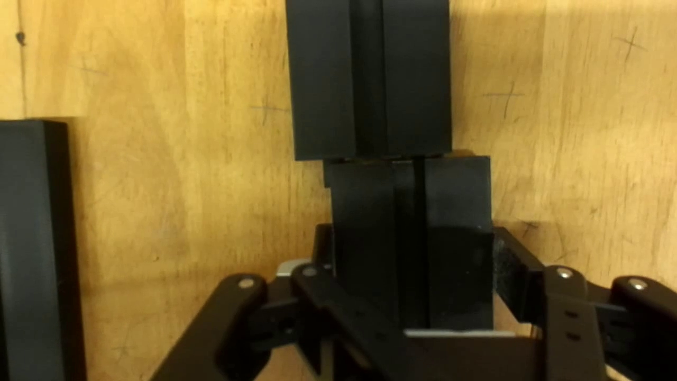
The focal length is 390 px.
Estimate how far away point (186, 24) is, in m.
0.170
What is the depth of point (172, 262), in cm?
18.1
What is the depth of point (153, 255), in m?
0.181
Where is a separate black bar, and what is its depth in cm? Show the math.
Position in the image: (414, 19)
Edge pixels: (385, 78), (449, 76)
Span in the image = √((449 − 385)² + (78 − 76)²) = 64 px
Real span ≈ 2.4 cm
Depth = focal length × real span ÷ span in the image = 390 × 2.4 ÷ 64 = 14.6 cm
